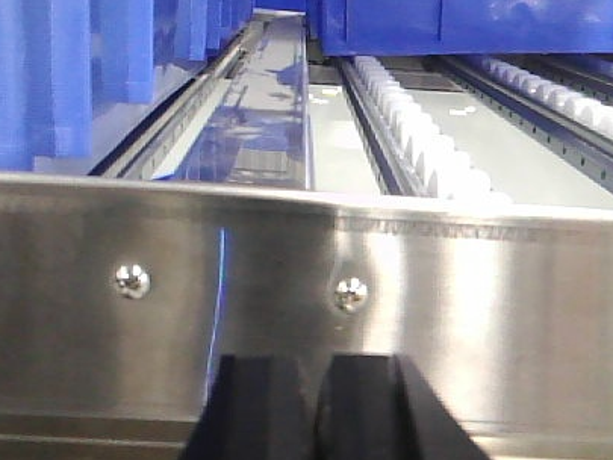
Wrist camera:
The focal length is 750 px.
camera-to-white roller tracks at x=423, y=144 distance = 0.396m.
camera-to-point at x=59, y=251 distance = 0.196m.
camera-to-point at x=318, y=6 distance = 0.832m.
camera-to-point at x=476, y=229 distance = 0.197m.
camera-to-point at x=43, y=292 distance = 0.198m.
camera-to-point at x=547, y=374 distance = 0.206m.
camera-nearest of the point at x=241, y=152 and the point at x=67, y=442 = The point at x=67, y=442.
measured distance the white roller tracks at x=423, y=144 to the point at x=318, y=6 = 0.484m.
